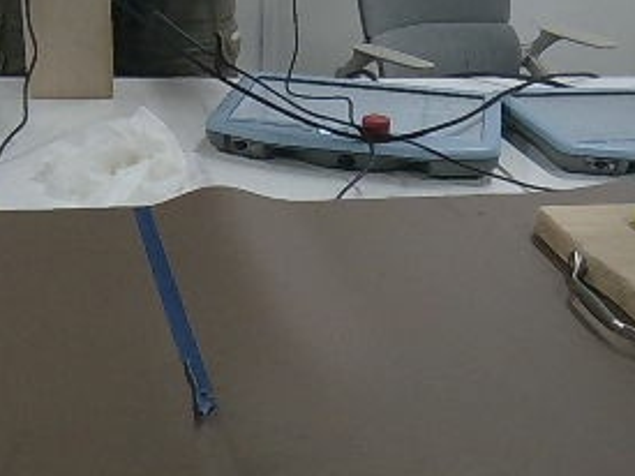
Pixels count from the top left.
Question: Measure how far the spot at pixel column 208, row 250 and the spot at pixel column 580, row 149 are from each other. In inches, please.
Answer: Somewhere around 23.4 inches.

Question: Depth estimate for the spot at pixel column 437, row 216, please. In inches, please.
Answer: Close to 27.2 inches.

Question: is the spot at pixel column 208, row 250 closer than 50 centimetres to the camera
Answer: no

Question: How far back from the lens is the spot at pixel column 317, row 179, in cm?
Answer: Approximately 104.3 centimetres.

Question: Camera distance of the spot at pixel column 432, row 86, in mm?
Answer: Close to 1354 millimetres.

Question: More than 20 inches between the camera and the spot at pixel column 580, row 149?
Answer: yes

